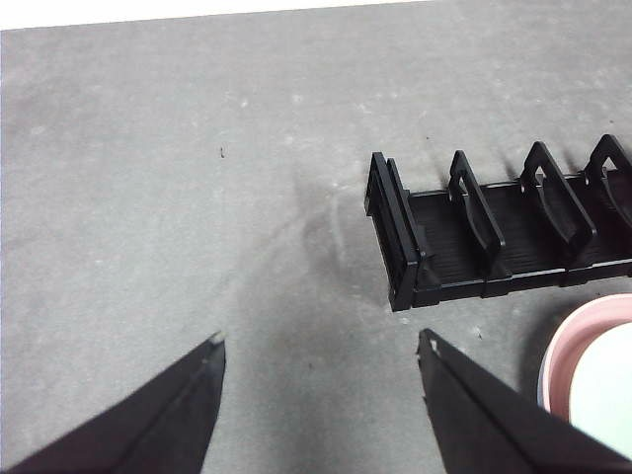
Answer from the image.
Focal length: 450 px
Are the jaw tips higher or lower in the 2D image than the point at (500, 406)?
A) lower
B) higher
B
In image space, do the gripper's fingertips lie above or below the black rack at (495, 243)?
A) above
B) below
B
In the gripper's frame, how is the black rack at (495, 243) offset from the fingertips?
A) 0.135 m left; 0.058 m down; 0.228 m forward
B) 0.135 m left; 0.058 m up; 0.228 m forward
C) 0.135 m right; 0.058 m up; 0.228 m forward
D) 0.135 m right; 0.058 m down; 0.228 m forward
D
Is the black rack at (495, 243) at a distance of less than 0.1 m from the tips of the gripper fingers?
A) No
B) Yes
A
